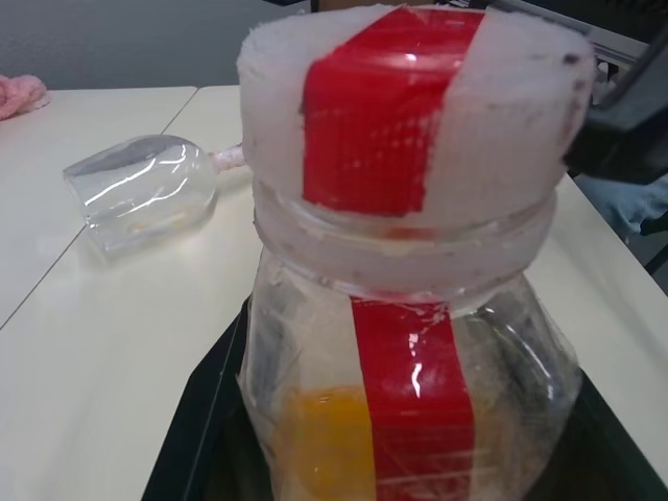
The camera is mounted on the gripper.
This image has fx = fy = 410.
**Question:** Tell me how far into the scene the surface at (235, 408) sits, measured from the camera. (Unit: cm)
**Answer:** Depth: 6.1 centimetres.

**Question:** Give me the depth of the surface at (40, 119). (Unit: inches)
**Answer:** The depth is 20.2 inches.

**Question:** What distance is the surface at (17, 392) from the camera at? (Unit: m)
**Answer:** Close to 0.208 metres.

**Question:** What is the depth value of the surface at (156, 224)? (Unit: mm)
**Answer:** 291 millimetres, roughly.

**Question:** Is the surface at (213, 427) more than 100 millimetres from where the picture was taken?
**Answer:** No.

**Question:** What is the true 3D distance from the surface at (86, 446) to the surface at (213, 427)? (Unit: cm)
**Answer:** The distance is about 17.1 centimetres.

